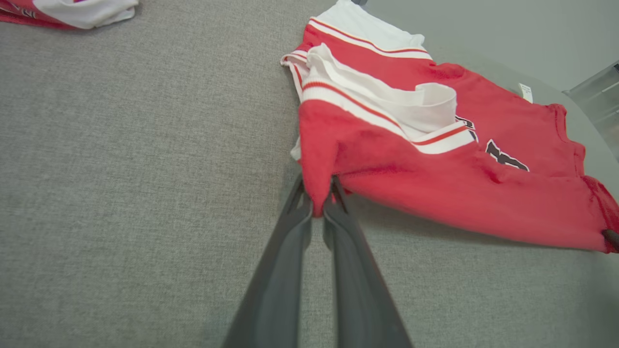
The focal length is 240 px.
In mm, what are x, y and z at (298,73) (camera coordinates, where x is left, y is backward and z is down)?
(9, -209, -82)

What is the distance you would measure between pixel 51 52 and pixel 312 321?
0.860ft

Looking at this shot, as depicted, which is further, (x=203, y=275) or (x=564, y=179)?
(x=564, y=179)

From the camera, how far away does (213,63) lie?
0.643 ft

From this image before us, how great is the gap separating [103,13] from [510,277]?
0.41 metres

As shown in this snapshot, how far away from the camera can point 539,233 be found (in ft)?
0.72

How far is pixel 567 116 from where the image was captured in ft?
1.34

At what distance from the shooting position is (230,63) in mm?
201

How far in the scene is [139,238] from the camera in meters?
0.13

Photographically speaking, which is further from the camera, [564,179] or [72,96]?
[564,179]

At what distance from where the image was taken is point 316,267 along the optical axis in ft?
0.52

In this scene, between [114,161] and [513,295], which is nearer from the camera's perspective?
[114,161]

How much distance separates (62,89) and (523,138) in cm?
47.3

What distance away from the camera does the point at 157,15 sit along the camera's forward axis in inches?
7.97

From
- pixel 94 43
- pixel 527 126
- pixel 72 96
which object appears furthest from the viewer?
pixel 527 126

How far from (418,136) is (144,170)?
0.20m

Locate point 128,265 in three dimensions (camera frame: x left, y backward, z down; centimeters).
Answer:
(10.0, -12.7, 5.5)

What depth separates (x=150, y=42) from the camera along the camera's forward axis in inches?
7.37

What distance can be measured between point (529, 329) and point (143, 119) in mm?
359

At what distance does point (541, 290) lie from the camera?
21.3cm

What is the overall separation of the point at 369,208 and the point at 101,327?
0.581ft

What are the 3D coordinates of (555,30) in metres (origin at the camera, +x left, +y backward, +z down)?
(-0.744, -0.662, -0.410)

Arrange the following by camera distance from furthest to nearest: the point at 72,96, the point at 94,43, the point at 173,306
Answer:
1. the point at 94,43
2. the point at 72,96
3. the point at 173,306
